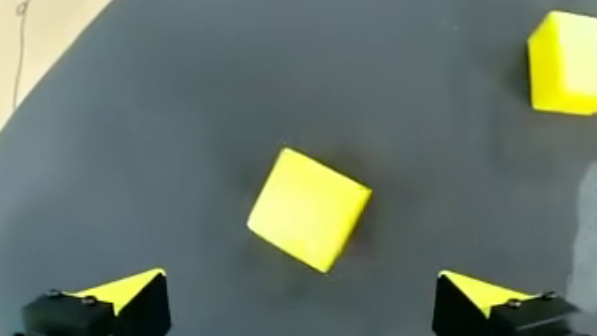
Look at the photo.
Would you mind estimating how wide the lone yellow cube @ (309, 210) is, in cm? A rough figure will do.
3
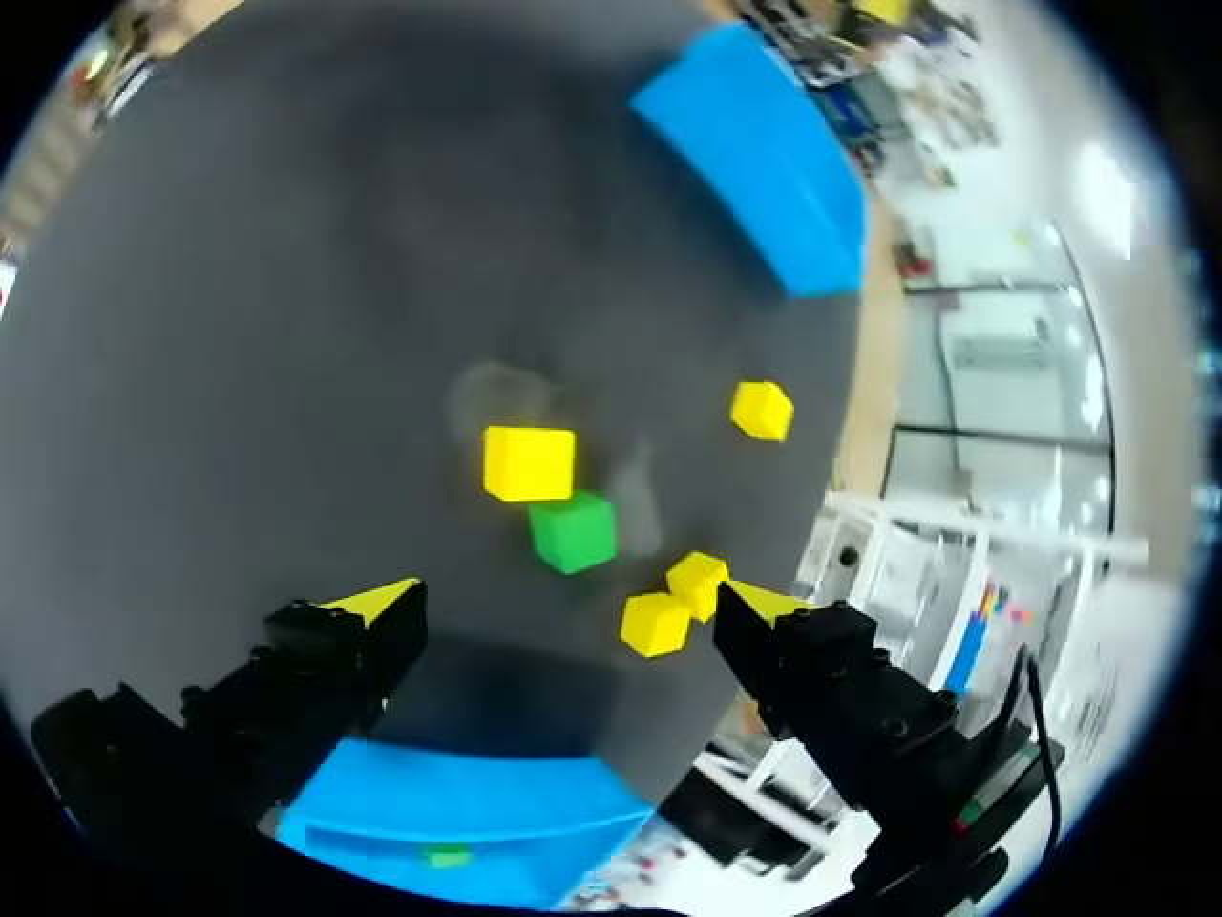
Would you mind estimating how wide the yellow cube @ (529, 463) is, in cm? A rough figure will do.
4
